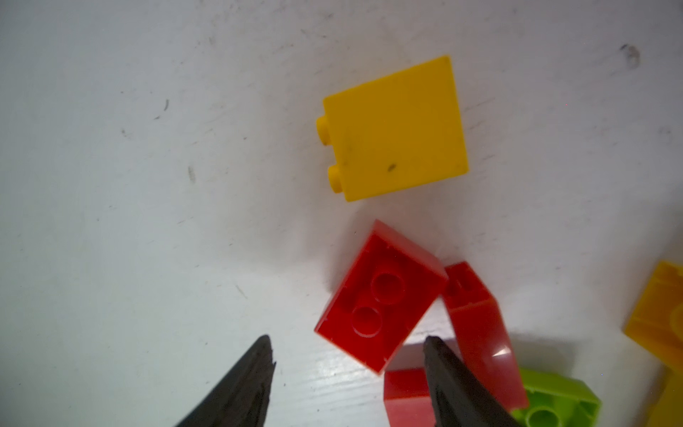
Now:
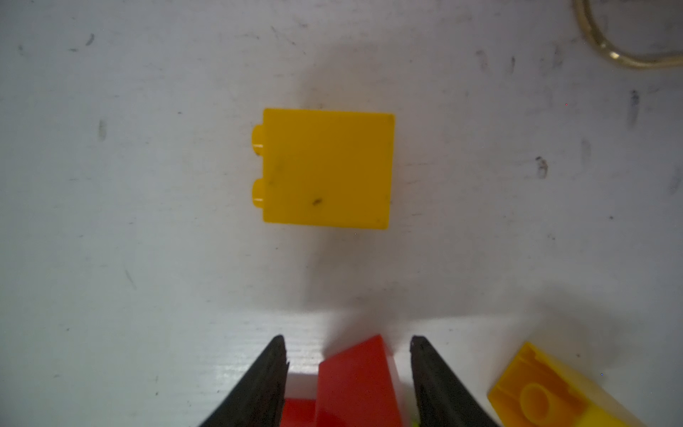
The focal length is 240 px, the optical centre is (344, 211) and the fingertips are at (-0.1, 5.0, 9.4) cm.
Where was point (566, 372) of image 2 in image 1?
out of view
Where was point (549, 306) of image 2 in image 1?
[682, 212]
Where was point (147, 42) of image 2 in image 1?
[206, 89]
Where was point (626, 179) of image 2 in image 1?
out of view
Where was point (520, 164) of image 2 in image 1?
[601, 62]
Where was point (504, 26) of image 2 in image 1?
out of view
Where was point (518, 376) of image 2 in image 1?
[659, 301]
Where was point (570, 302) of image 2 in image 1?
out of view
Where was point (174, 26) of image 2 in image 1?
[223, 67]
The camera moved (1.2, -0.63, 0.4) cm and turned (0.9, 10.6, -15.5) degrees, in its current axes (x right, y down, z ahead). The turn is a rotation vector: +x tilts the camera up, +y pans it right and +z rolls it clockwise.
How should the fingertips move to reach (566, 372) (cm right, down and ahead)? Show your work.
Match in image 1: out of view, so can't triangulate
Depth: about 9.7 cm
Right of the camera: about 9.0 cm
Down from the camera: about 6.1 cm
Offset = (right, down, depth) - fingertips = (9.0, 6.1, 9.7) - (-0.1, 5.0, 9.4) = (9.1, 1.1, 0.3) cm
Would closing now pinch that exact spot? no
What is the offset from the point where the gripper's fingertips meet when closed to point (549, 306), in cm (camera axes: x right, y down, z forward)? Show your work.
Match in image 1: (682, 212)
Lens distortion: small, but non-square pixels can throw off triangulation
Depth: about 10.6 cm
Right of the camera: about 9.1 cm
Down from the camera: about 4.0 cm
Offset = (right, down, depth) - fingertips = (9.1, 4.0, 10.6) - (-0.1, 5.0, 9.4) = (9.2, -1.0, 1.2) cm
Would closing now pinch that exact spot? no
